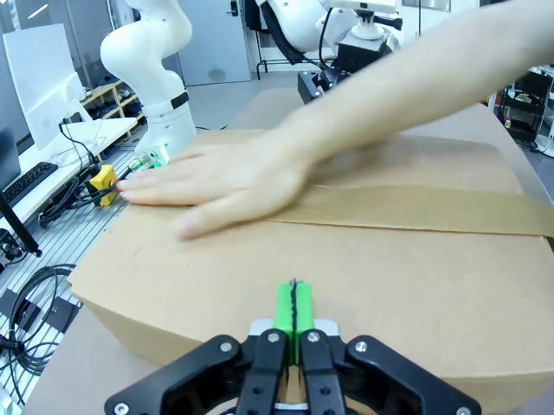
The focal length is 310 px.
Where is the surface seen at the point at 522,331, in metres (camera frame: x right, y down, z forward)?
(0.128, 0.062, 0.122)

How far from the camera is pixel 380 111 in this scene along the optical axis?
0.228 m

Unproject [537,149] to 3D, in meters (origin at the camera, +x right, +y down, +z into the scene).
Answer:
(2.141, -0.549, 1.946)

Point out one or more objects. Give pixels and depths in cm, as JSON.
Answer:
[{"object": "tape strip", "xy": [415, 207], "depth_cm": 21.6}]

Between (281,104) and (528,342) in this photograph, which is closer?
(528,342)

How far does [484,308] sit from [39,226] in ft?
3.122

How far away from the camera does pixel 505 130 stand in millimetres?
518

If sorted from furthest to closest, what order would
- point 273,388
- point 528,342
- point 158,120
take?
point 158,120, point 528,342, point 273,388

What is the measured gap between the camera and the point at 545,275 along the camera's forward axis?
0.474 feet

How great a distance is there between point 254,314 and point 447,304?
103mm

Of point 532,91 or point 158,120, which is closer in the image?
point 158,120

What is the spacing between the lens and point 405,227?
199 mm

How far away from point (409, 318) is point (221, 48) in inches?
158.79

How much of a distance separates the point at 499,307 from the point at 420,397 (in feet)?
0.346

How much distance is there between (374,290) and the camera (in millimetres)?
160

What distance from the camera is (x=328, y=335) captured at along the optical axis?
0.354 ft

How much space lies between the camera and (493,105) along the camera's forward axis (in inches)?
83.43

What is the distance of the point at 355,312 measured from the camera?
0.496ft
